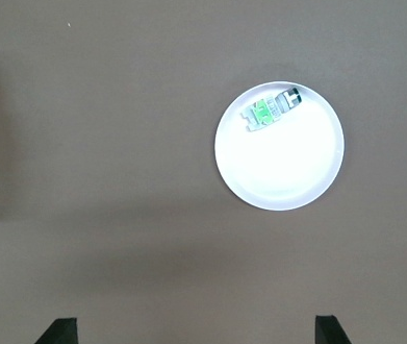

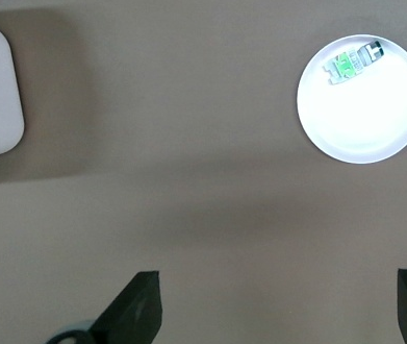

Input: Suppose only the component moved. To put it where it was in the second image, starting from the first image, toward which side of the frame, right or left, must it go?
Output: right
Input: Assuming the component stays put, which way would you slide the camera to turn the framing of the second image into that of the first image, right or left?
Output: right
